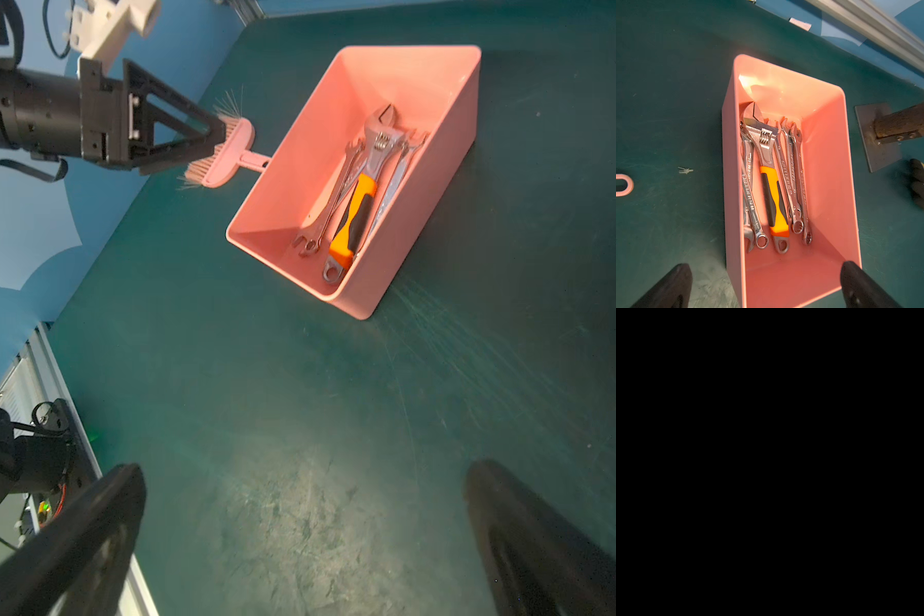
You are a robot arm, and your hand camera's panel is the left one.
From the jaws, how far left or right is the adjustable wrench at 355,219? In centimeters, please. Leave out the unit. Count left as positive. -6.2
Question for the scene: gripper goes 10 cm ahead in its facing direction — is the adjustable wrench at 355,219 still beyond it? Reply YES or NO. YES
